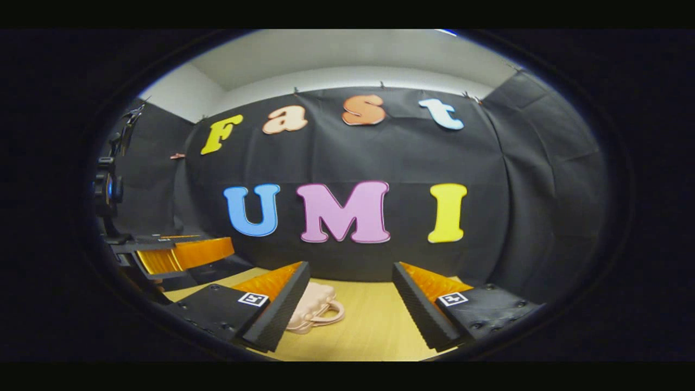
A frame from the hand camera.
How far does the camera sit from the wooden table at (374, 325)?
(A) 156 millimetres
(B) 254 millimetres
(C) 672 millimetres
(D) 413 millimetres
D

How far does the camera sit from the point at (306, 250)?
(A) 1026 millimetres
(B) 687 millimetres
B

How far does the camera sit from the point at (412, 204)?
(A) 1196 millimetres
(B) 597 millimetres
B

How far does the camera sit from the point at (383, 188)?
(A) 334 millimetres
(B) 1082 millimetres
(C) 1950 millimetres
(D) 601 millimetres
D

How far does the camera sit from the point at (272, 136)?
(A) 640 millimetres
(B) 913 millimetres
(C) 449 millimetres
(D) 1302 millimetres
A

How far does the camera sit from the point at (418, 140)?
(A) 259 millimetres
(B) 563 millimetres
B

